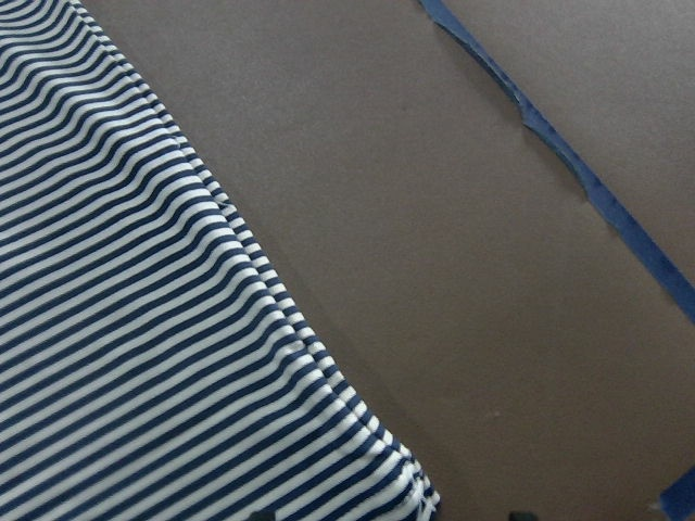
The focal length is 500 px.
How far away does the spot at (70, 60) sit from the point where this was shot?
22.1 cm

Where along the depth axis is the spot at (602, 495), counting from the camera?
17.1 cm

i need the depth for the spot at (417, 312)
19.0 cm

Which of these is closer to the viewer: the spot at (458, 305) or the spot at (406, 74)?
the spot at (458, 305)

